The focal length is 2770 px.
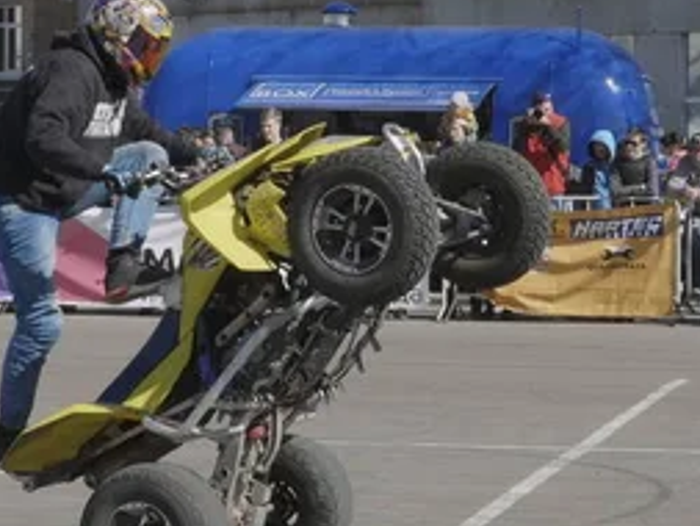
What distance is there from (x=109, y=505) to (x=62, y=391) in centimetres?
852

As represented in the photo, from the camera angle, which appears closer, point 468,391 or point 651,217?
point 468,391

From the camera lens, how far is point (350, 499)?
980 cm

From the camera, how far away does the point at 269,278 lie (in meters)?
9.05

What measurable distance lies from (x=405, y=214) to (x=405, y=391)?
8572mm

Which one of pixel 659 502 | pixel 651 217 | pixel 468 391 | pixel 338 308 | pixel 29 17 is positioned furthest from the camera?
pixel 29 17

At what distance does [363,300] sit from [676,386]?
9353 millimetres

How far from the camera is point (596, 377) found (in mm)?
18416

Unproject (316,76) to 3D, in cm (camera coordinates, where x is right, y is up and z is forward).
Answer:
(-41, 231, 3430)

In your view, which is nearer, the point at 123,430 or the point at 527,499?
the point at 123,430

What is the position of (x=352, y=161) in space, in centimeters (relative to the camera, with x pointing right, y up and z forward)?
(1, 32, 870)

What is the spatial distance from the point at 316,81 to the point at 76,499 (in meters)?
22.8

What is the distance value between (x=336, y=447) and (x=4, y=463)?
14.5ft

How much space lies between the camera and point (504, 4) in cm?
5543

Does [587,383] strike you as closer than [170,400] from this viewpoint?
No

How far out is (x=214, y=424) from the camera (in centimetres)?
946

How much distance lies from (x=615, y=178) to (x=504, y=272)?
1616 centimetres

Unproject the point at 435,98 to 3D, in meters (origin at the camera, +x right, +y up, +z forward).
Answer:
(1.04, 1.99, 33.55)

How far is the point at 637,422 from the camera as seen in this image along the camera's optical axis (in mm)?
15329

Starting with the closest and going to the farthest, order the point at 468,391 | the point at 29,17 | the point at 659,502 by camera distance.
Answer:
the point at 659,502 < the point at 468,391 < the point at 29,17

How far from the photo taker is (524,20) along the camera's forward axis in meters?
54.8

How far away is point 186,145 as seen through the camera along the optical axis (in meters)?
10.3

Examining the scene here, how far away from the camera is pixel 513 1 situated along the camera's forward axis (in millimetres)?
55305
